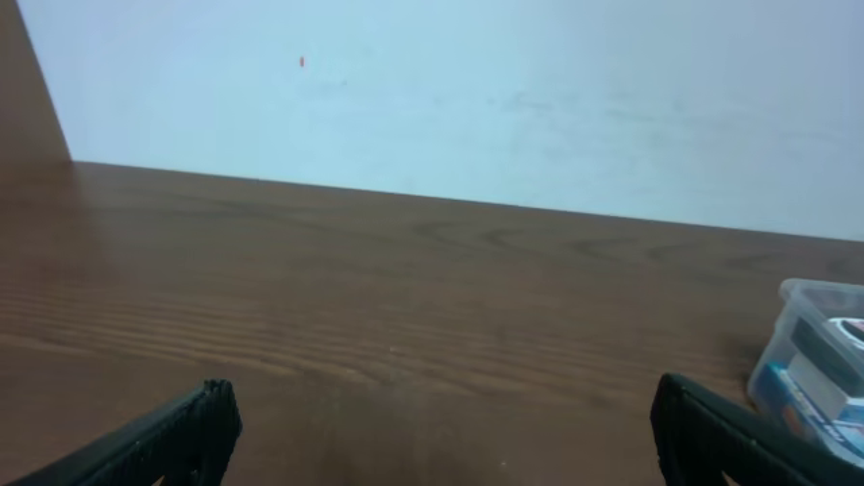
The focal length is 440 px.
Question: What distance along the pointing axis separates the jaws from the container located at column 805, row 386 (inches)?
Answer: 6.1 inches

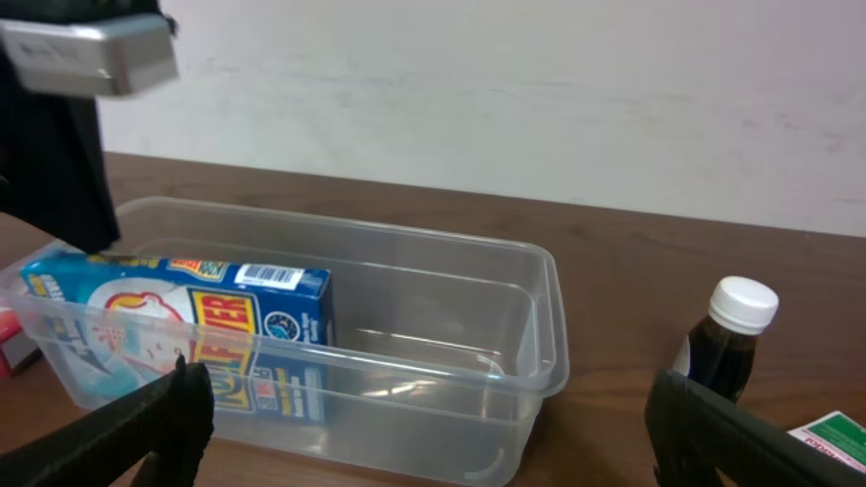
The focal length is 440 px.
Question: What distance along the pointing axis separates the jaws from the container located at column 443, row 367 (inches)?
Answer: 3.5 inches

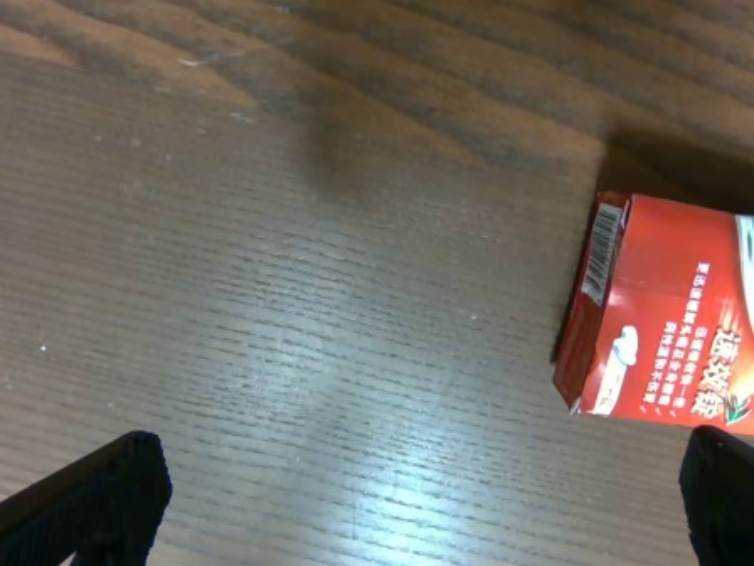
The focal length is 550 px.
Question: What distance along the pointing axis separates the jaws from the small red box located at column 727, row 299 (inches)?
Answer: 2.8 inches

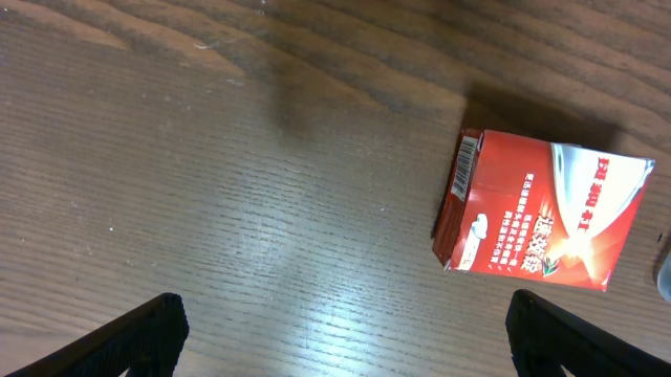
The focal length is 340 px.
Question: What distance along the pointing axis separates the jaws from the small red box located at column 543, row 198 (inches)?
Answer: 2.8 inches

